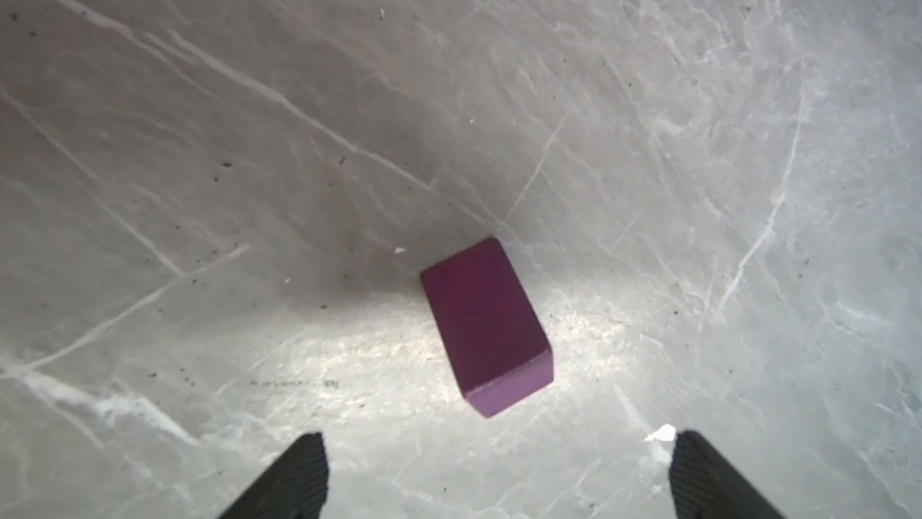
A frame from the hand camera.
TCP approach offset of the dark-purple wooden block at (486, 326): 1.8 inches
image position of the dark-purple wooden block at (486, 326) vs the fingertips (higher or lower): higher
